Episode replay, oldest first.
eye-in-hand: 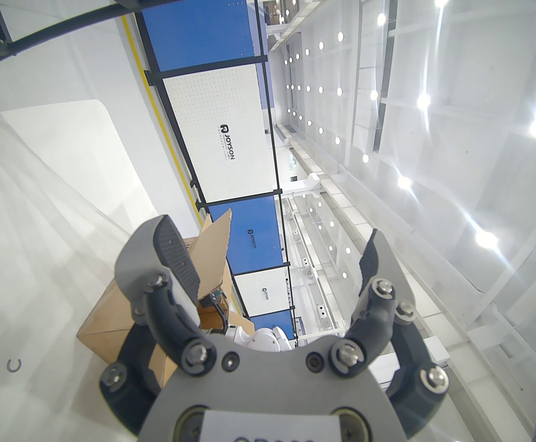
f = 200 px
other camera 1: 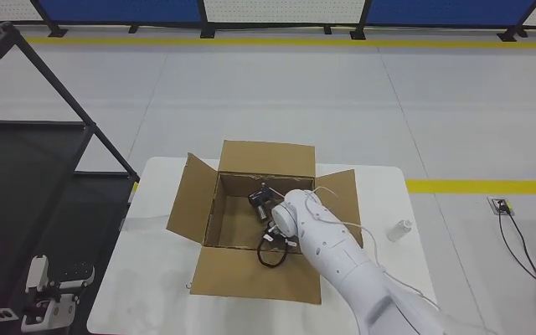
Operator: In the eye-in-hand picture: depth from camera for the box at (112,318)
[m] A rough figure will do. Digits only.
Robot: 0.3
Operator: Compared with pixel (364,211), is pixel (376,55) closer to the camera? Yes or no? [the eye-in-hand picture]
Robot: yes
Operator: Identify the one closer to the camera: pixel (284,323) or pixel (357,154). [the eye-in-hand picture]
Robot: pixel (284,323)
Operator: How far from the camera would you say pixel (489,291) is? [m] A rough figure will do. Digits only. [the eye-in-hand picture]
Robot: 3.6
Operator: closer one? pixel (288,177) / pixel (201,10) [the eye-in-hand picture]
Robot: pixel (201,10)
